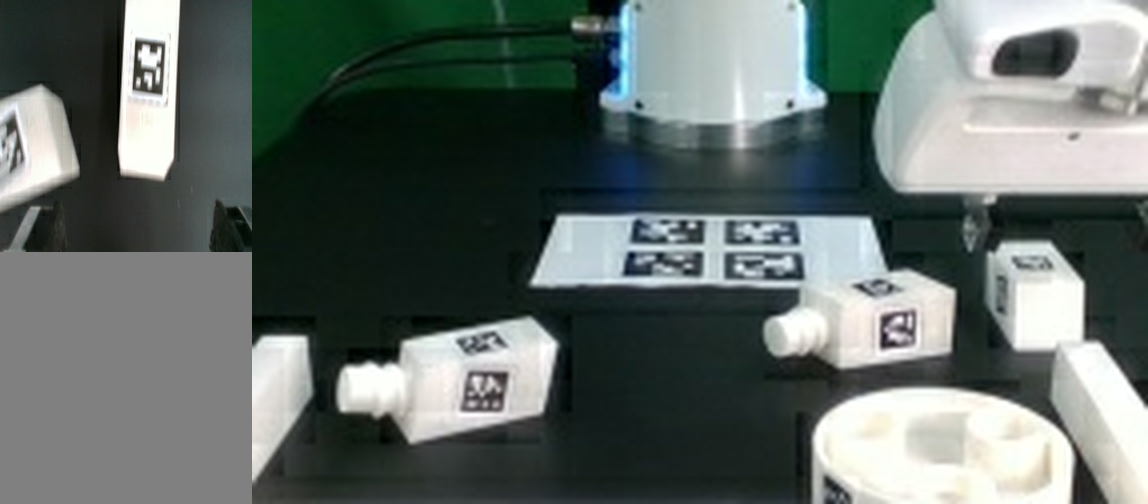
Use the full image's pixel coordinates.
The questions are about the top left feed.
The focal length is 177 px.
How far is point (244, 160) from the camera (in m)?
0.146
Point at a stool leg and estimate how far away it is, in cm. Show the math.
Pixel: (150, 96)
Edge pixels: (120, 89), (175, 90)
Size in pixels = sqrt((175 - 120)^2 + (90 - 89)^2) = 55 px
Physical size ≈ 3.6 cm
Depth = focal length * physical size / size in pixels = 177 * 3.6 / 55 = 11.6 cm
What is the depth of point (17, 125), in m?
0.117
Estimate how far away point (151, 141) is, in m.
0.114
